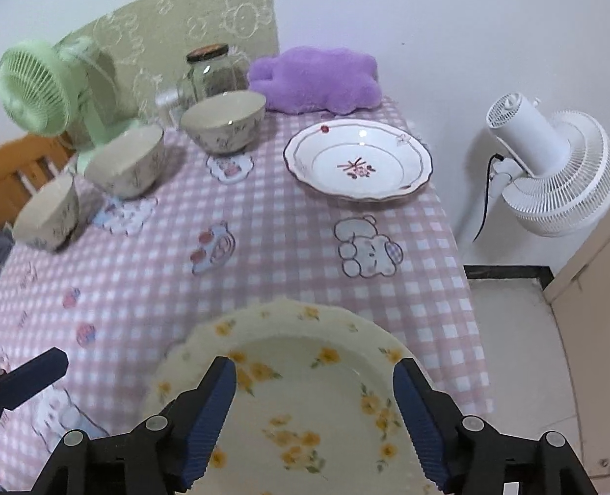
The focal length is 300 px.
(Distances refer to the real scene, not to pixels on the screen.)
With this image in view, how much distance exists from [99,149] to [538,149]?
31.75 inches

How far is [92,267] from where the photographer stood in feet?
1.024

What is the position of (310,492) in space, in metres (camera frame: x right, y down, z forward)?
(0.003, 0.160, 0.151)

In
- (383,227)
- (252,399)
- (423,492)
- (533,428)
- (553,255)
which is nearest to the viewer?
(423,492)

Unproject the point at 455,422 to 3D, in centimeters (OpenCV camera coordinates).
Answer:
(4.2, 4.7, 6.6)

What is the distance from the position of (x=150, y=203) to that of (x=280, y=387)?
1.007 feet

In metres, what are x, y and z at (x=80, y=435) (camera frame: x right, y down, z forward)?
(-0.065, 0.050, 0.055)

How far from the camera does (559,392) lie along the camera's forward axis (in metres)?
0.734

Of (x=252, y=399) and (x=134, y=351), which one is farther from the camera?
(x=134, y=351)

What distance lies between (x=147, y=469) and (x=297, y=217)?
0.956ft

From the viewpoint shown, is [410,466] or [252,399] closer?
[410,466]

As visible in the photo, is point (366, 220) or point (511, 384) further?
point (511, 384)

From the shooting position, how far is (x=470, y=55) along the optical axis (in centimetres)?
44.8

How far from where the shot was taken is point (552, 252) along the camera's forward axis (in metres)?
0.900

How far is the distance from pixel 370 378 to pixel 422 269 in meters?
0.132

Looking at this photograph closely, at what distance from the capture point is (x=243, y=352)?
0.661ft

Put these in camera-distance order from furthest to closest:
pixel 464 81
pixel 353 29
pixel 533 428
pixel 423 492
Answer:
pixel 533 428, pixel 464 81, pixel 353 29, pixel 423 492

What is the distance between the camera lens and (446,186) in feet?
2.370

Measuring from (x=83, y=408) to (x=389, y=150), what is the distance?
0.471 meters

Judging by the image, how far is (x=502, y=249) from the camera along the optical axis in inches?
36.47

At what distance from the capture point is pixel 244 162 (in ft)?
1.323

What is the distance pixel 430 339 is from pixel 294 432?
0.135 meters

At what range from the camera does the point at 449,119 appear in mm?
576
